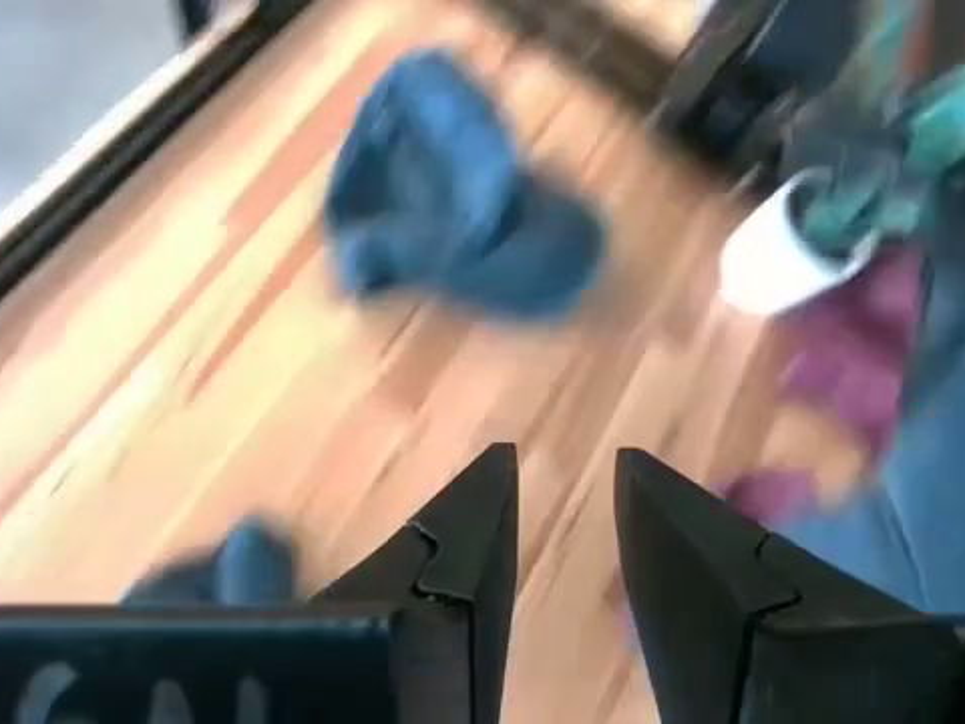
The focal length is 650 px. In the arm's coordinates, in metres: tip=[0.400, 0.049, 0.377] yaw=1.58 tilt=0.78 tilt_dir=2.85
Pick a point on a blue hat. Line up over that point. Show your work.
Blue hat: at (451, 224)
Going straight down, the gripper lands at: (386, 598)
Error right in the picture ≈ 0.023 m
Error up in the picture ≈ 0.261 m
Picture right, in the arm's axes = (cos(yaw), sin(yaw)) = (cos(1.58), sin(1.58)) = (-0.009, 1.000)
Picture up, in the arm's axes = (-sin(yaw), cos(yaw)) = (-1.000, -0.009)
Move = error right · picture right + error up · picture up = 0.023 · (-0.009, 1.000) + 0.261 · (-1.000, -0.009) = (-0.261, 0.021) m
Goal = tip + move = (0.400, 0.049) + (-0.261, 0.021) = (0.139, 0.070) m
Length of the move = √((-0.261)² + 0.021²) = 0.262 m
Already lined up (within 0.02 m)? 0.262 ≥ 0.02, so no
